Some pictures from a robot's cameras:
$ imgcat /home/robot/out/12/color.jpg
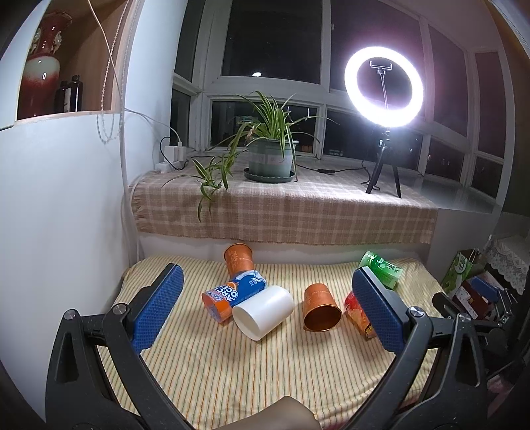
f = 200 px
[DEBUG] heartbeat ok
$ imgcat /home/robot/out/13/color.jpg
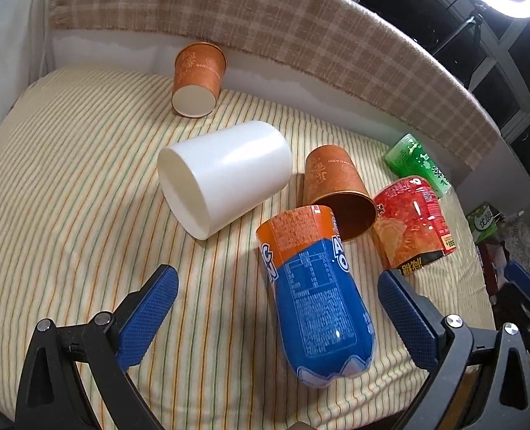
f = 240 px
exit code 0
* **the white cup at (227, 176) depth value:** 16 cm
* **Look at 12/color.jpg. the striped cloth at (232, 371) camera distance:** 25 cm
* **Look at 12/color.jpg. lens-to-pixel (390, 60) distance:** 41 cm
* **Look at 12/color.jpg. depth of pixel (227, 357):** 27 cm
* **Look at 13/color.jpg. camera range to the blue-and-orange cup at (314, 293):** 14 cm
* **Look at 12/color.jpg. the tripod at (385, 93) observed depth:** 47 cm
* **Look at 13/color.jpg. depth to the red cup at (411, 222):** 21 cm
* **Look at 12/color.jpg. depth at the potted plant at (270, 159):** 54 cm
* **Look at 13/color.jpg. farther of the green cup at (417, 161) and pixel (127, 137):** the green cup at (417, 161)
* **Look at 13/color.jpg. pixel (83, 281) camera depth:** 14 cm
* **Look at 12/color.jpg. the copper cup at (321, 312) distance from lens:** 36 cm
